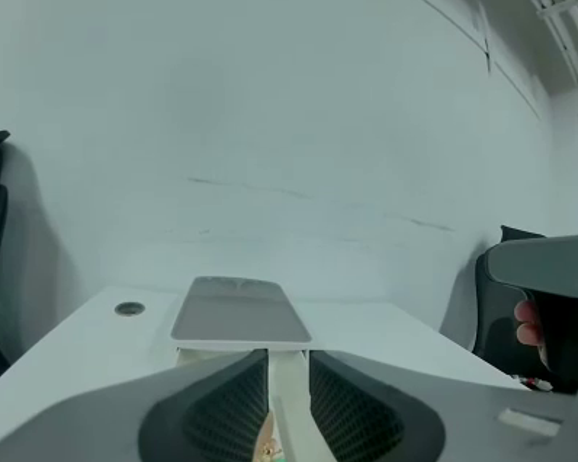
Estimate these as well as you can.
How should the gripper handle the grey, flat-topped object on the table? It should approach slowly, grip the object gently by its edges, and keep it level while lifting.
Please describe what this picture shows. The picture shows a white table against a pale, marked wall, with a grey, flat-topped object on the table, the dark gripper jaws in the foreground, and part of a hand beside a dark object at the right.
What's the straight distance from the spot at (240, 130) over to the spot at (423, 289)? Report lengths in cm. Around 87.2 centimeters, point to point.
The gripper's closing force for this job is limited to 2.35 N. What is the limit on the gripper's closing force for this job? The closing force is limited to 2.35 N.
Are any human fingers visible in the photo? Yes, some fingers are visible at the right side of the photo.
